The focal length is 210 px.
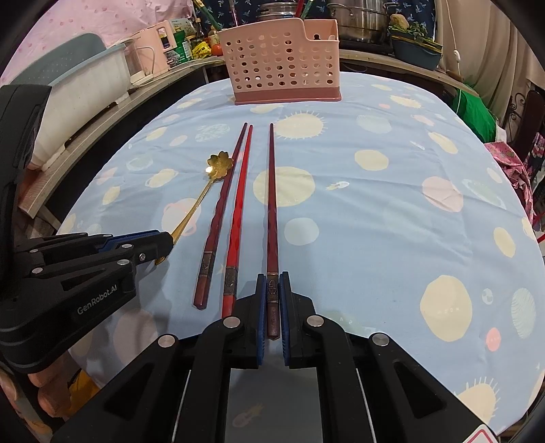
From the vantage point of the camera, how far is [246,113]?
286 millimetres

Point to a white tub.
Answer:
(85, 91)

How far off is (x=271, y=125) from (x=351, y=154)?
0.112 metres

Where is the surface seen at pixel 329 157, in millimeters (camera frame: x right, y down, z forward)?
(55, -70, 194)

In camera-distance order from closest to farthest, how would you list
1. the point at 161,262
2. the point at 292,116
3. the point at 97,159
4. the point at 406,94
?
1. the point at 161,262
2. the point at 292,116
3. the point at 406,94
4. the point at 97,159

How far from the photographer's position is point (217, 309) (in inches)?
4.85

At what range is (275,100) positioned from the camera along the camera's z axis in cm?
30.2

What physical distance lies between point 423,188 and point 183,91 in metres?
0.800

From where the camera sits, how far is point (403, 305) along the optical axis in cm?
10.6

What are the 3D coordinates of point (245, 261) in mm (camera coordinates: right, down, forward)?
(-19, 22, 141)

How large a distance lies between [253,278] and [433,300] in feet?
0.398

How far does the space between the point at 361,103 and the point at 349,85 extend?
0.114 m

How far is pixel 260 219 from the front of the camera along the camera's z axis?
161mm

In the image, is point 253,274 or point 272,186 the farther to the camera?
point 272,186

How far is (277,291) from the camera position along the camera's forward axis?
0.403 ft

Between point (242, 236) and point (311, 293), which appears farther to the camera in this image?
point (242, 236)

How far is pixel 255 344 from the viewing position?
6.9 centimetres

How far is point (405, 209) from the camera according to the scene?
5.75 inches
